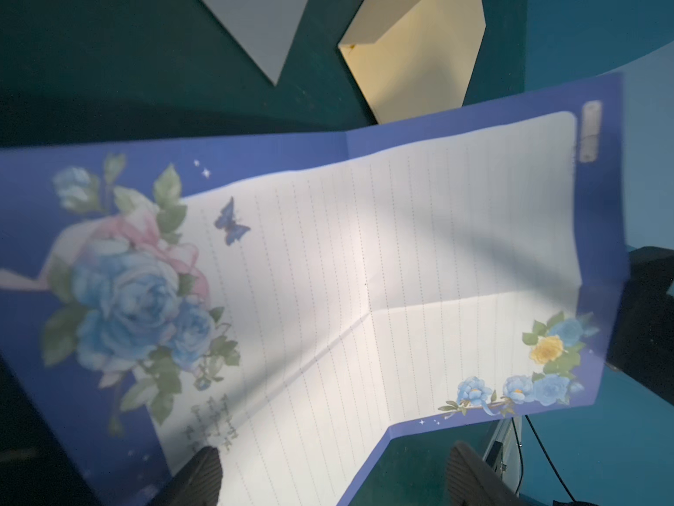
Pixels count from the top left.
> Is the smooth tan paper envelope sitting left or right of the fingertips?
Right
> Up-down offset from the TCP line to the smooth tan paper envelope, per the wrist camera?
12.5 cm up
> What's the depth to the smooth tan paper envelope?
17.1 cm
